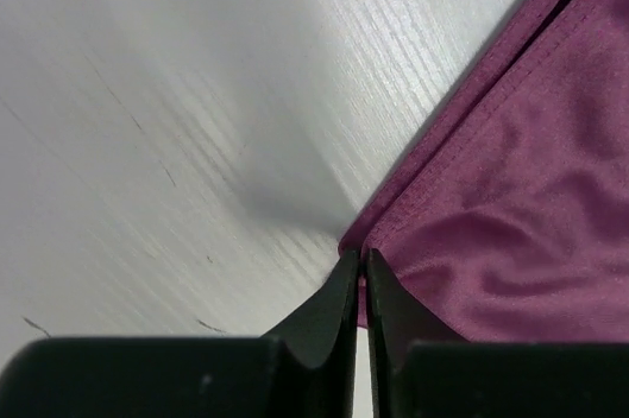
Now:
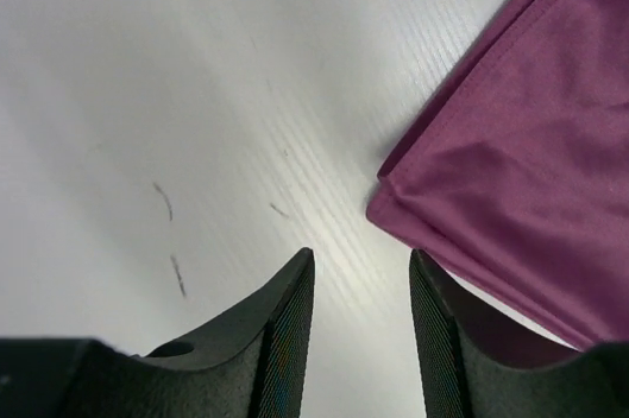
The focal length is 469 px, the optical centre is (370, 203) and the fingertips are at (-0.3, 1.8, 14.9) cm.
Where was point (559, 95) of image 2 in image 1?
[572, 144]
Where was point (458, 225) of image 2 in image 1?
[445, 306]
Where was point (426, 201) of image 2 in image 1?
[405, 282]
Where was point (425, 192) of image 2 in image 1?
[403, 272]
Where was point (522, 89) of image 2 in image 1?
[526, 142]
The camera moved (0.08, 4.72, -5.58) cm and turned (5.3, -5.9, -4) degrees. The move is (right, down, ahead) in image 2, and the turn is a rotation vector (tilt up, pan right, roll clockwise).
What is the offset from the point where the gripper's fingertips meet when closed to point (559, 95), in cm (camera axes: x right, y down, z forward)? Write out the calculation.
Match in image 1: (572, 144)
Lens distortion: small
With the camera's turn undone = (572, 144) rotated by (-5.3, 5.9, 4) degrees = (633, 202)
Shift in y = 202 - 95 = 107 px
Pixels from centre = 202 - 203 = -1 px
Depth = (focal length * move down - pixels from centre * move ahead) / shift = (469 * 4.72 - (-1) * (-5.58)) / 107 = (2213.68 - 5.58) / 107 = 2208.1 / 107 = 20.6 cm
Right of the camera = (x - centre x) * depth / focal length = (559 - 370) * 20.6 / 469 = 8.3 cm
Down from the camera = (y - centre y) * depth / focal length = (95 - 203) * 20.6 / 469 = -4.7 cm
Offset = (right, down, depth) - fingertips = (8.3, -4.7, 20.6) - (-0.3, 1.8, 14.9) = (8.6, -6.5, 5.7) cm
Between the fingers? no
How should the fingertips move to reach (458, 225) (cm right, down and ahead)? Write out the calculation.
Match in image 1: (445, 306)
Lens distortion: small
With the camera's turn undone = (445, 306) rotated by (-5.3, 5.9, 4) degrees = (489, 362)
Shift in y = 362 - 225 = 137 px
Pixels from centre = 362 - 203 = 159 px
Depth = (focal length * move down - pixels from centre * move ahead) / shift = (469 * 4.72 - 159 * (-5.58)) / 137 = (2213.68 - (-887.22)) / 137 = 3100.9 / 137 = 22.6 cm
Right of the camera = (x - centre x) * depth / focal length = (458 - 370) * 22.6 / 469 = 4.2 cm
Down from the camera = (y - centre y) * depth / focal length = (225 - 203) * 22.6 / 469 = 1.1 cm
Offset = (right, down, depth) - fingertips = (4.2, 1.1, 22.6) - (-0.3, 1.8, 14.9) = (4.5, -0.7, 7.7) cm
Between the fingers? no
